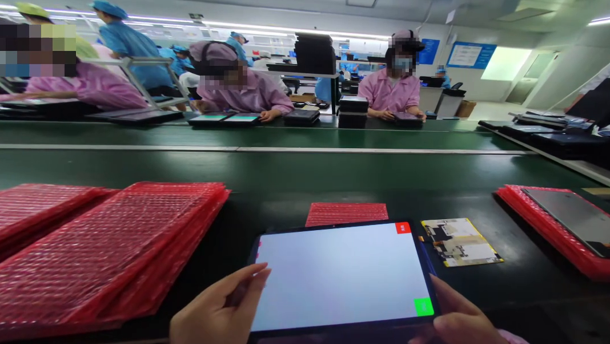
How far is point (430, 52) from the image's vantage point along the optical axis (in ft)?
14.137

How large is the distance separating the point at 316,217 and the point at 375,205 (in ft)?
0.513

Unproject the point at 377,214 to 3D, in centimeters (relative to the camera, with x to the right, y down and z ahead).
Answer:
(17.9, 14.2, 42.8)

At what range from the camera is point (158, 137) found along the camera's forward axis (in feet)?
3.974

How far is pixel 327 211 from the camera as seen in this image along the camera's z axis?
46.3cm

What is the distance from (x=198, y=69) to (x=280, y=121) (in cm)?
44.1

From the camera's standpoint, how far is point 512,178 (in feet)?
2.411

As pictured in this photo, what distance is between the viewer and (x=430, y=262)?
298mm

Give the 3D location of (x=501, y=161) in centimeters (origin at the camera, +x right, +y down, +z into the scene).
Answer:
(108.9, -7.7, 75.3)

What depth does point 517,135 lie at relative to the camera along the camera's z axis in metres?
0.692

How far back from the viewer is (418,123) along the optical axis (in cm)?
98.5

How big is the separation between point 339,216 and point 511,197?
1.655 ft

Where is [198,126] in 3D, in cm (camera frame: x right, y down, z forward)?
(-53.7, -32.4, 117.6)

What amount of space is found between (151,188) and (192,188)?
0.275 ft

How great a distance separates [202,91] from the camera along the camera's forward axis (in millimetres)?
1372

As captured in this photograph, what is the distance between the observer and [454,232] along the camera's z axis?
34.3cm

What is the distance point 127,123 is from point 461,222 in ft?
6.055
